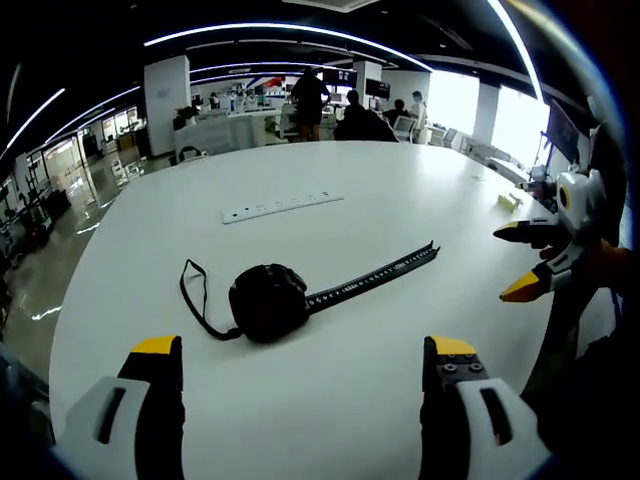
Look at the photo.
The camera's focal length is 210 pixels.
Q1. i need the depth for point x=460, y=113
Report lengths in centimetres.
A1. ~380.4 centimetres

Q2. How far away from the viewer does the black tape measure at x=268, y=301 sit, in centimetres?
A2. ~20.0 centimetres

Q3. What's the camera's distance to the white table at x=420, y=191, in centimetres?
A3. ~62.2 centimetres

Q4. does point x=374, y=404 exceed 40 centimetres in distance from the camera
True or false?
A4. false

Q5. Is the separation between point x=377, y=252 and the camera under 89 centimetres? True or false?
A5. true

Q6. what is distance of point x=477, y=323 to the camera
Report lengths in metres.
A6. ~0.250 metres

